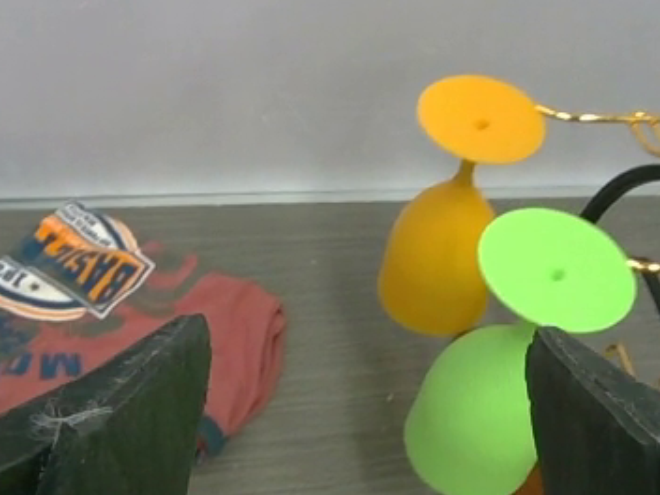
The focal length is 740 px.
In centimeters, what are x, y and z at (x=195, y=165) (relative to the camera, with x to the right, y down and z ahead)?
(-12.2, -7.5, 68.6)

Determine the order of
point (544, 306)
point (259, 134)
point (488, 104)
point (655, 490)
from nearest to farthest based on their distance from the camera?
point (655, 490)
point (544, 306)
point (488, 104)
point (259, 134)

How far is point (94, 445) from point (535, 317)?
0.822 ft

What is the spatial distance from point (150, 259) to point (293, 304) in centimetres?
12.4

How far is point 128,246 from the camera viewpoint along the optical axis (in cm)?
62.7

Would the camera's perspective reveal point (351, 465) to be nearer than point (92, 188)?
Yes

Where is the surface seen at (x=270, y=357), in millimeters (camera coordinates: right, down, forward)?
(-45, 85, 576)

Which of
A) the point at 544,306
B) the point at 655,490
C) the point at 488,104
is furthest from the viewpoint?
the point at 488,104

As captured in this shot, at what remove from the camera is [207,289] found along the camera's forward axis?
0.60 meters

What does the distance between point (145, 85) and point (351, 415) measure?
1.029 feet

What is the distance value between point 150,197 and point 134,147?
54mm

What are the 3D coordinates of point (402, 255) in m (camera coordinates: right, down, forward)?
(0.049, 0.006, 0.490)

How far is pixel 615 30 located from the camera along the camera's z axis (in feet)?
2.08

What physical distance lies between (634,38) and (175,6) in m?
0.40

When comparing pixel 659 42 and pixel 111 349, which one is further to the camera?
pixel 659 42

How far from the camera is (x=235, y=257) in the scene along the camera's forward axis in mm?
654

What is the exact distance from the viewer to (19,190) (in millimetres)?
678

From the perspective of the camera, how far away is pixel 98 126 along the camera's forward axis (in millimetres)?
635

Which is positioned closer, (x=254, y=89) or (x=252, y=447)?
(x=252, y=447)

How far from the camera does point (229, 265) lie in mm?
649

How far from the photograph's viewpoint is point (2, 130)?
2.052 ft

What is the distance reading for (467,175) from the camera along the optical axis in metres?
0.45

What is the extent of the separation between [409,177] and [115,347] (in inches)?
13.08
